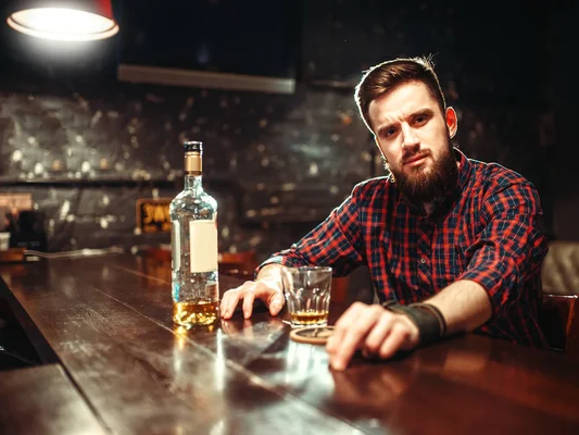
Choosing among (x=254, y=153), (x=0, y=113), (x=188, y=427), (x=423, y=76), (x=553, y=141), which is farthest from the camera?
(x=553, y=141)

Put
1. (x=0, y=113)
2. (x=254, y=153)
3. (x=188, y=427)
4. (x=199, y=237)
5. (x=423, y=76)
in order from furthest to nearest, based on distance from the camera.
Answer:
(x=254, y=153)
(x=0, y=113)
(x=423, y=76)
(x=199, y=237)
(x=188, y=427)

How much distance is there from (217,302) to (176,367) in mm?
362

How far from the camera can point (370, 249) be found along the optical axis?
5.99 ft

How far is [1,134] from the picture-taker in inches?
123

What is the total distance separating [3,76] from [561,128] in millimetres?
4216

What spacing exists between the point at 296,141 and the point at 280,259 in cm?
235

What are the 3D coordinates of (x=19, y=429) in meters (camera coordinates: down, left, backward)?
(0.24, 0.31, -0.66)

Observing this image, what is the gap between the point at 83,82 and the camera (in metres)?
3.30

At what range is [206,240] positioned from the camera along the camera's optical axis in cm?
110

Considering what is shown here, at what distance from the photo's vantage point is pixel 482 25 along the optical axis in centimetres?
467

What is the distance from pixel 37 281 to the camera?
1993 mm

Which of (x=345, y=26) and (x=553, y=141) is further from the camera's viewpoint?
(x=553, y=141)

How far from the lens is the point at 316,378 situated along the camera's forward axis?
2.62ft

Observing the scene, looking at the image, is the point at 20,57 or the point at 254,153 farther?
the point at 254,153

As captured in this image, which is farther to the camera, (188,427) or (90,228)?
(90,228)

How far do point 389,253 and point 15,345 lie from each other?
57.8 inches

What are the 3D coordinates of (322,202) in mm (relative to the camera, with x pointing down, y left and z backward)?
(-101, -224, -3989)

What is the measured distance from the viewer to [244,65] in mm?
3743

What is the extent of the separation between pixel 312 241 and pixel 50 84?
212 centimetres

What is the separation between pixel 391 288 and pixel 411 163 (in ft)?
1.28

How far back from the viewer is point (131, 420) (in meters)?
0.66

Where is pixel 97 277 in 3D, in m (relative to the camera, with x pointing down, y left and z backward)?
(0.21, 0.68, -2.05)
